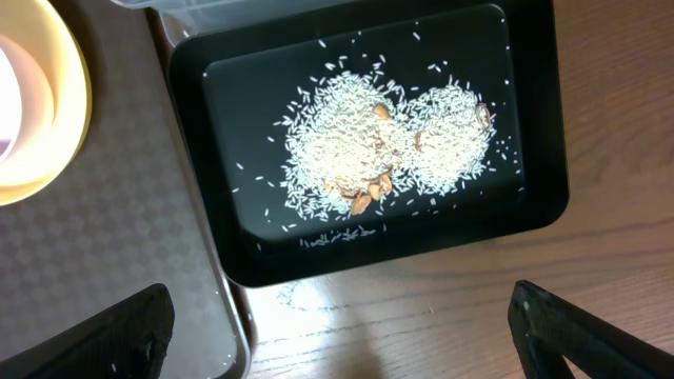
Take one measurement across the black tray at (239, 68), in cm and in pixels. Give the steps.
True size ≈ 27.9 cm
Edges: (193, 169), (558, 91)
Size in the image = √((558 - 193)² + (169 - 91)²) = 373 px
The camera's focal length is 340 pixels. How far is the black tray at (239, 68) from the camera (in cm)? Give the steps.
Distance from the camera = focal length · true size / size in the image = 340 · 27.9 / 373 = 25.4 cm
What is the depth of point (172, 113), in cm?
27.4
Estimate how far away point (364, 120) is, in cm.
27.5
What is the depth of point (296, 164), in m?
0.285
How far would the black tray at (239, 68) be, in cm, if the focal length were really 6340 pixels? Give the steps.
Distance from the camera = focal length · true size / size in the image = 6340 · 27.9 / 373 = 474.2 cm
